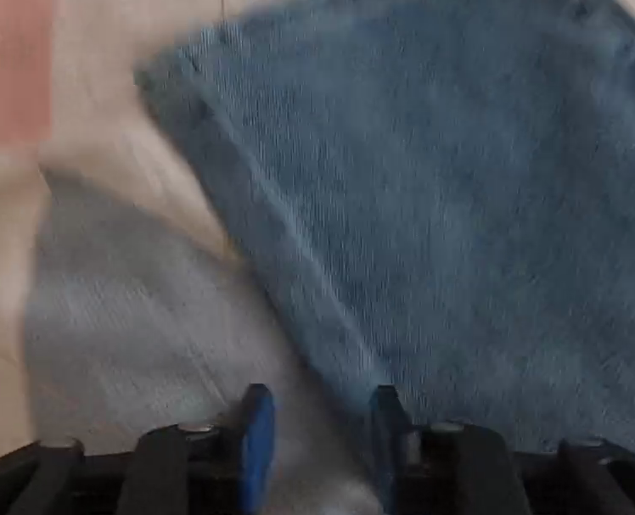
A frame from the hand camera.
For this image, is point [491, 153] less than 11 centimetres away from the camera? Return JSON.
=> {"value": false}
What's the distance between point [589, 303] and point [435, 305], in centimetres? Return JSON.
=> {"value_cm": 4.8}
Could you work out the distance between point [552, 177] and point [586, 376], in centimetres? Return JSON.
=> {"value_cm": 6.2}
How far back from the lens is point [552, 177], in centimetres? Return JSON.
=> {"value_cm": 18.9}
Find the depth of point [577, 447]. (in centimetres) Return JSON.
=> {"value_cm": 9.3}
